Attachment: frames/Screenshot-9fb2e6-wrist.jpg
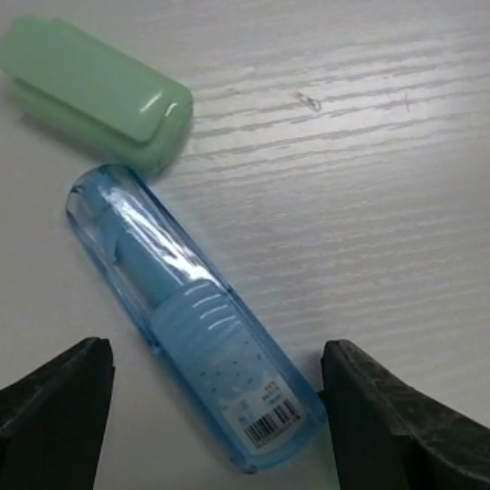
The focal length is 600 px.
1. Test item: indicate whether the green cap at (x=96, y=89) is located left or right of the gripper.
Left.
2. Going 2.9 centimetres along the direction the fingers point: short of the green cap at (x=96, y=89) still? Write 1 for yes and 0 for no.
1
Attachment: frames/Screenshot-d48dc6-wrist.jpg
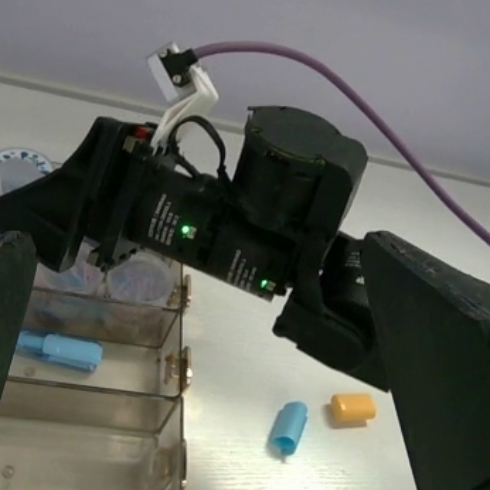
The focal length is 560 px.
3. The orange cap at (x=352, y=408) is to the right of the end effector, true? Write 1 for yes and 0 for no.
1
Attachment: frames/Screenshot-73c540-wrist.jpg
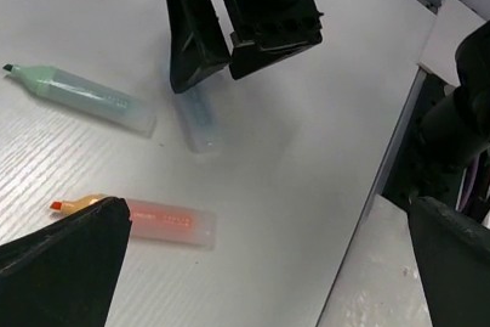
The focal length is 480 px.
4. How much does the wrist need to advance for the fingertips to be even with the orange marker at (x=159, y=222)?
7.9 centimetres.
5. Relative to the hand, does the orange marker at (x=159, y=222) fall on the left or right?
Left.
